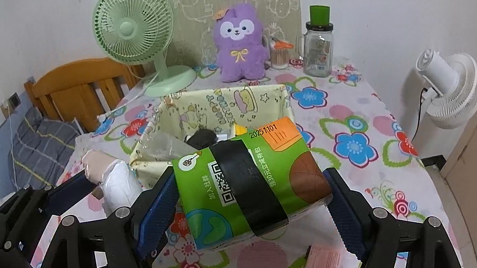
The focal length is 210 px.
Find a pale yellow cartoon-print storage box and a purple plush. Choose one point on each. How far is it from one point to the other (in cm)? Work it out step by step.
Pale yellow cartoon-print storage box: pixel (248, 106), depth: about 33.1 cm
Purple plush: pixel (242, 56), depth: about 51.8 cm
Gap across the image: about 13.8 cm
Depth gap = 51.8 - 33.1 = 18.7 cm
Distance = sqrt(gap across the image^2 + depth gap^2) = sqrt(13.8^2 + 18.7^2) = 23.2 cm
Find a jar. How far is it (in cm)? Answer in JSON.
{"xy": [317, 39], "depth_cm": 47.7}
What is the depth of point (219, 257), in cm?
20.4
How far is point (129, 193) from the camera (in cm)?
11.0
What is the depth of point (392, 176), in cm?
26.1
